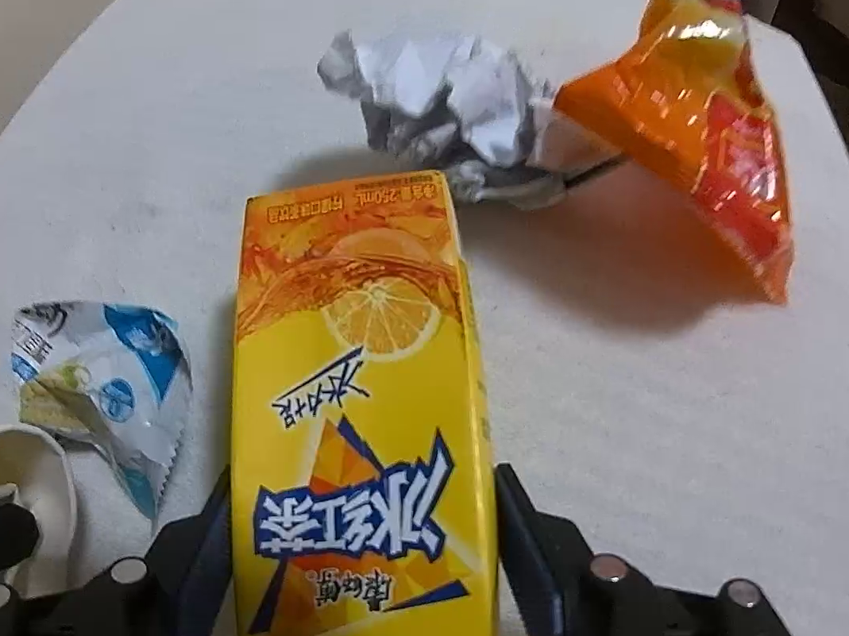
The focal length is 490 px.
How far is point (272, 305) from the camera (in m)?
0.12
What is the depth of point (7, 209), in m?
0.22
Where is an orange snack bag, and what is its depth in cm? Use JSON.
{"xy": [698, 147], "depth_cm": 10.4}
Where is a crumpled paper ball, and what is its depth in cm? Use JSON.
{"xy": [437, 98], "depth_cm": 12.8}
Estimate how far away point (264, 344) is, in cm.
11.3
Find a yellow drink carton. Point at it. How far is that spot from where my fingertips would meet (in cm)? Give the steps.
Where the fingertips would meet: at (373, 486), depth ≈ 12.9 cm
Yellow drink carton: at (356, 368), depth ≈ 10.7 cm
Ahead = object depth - fingertip depth = 10.7 - 12.9 = -2.2 cm
Right of the fingertips ≈ -0.4 cm
Down from the fingertips ≈ -3.3 cm
Total distance = sqrt(ahead^2 + right^2 + down^2) = sqrt((-2.2)^2 + (-0.4)^2 + (-3.3)^2) = 4.0 cm
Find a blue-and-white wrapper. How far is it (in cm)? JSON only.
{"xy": [109, 361], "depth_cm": 12.9}
